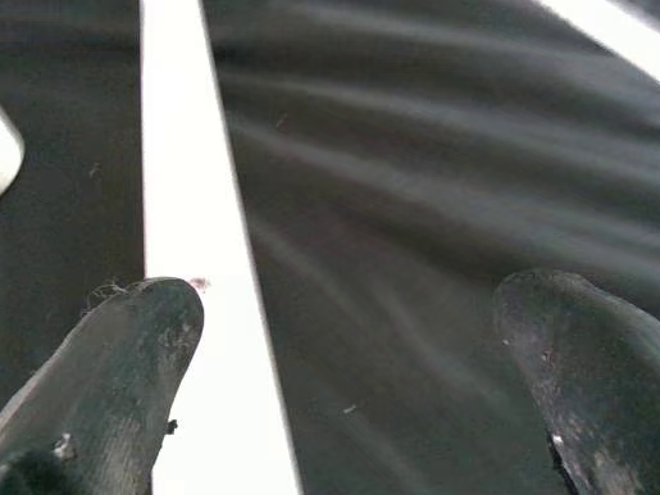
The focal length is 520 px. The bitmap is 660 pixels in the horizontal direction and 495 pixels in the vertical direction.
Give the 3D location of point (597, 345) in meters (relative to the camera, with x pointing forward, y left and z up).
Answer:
(0.073, -0.037, -0.014)

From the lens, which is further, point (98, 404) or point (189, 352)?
point (189, 352)

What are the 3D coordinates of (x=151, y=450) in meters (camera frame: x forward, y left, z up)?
(0.070, 0.025, -0.028)

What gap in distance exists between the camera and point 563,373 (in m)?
0.078

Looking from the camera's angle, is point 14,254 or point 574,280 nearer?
point 574,280

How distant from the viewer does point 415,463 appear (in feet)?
0.533

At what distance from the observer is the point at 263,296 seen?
7.82 inches

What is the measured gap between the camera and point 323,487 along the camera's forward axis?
158 mm

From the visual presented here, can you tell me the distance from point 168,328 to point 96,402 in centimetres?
2.1

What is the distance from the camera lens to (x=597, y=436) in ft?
0.228

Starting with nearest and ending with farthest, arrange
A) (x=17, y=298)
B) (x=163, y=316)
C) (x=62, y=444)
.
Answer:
(x=62, y=444) < (x=163, y=316) < (x=17, y=298)

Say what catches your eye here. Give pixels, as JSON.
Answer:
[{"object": "flat white strip", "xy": [232, 382]}]

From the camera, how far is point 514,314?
0.095 meters

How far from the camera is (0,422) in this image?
59 mm

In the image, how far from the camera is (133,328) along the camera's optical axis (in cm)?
7.3

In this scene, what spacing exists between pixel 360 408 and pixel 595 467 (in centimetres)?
10.9
